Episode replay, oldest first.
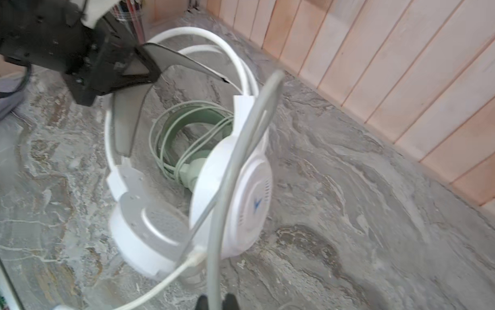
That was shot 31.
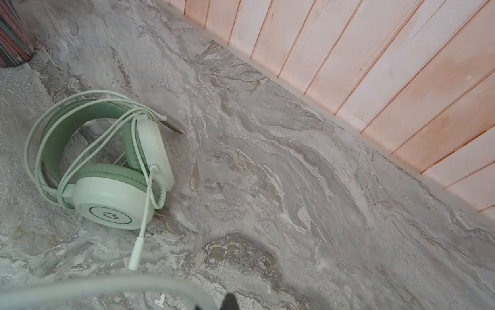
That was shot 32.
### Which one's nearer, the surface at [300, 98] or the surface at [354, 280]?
The surface at [354, 280].

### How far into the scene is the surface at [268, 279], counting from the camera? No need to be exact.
15 inches.

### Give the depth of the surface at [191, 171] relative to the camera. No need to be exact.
17 inches.

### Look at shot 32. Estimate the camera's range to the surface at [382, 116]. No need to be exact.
23 inches.

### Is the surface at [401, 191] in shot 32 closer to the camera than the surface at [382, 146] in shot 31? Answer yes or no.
Yes.

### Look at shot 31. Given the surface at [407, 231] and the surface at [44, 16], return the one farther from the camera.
The surface at [407, 231].

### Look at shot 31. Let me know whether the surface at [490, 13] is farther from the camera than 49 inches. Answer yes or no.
No.

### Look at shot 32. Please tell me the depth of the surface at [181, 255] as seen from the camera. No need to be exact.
14 inches.

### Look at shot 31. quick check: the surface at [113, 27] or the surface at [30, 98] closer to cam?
The surface at [113, 27].

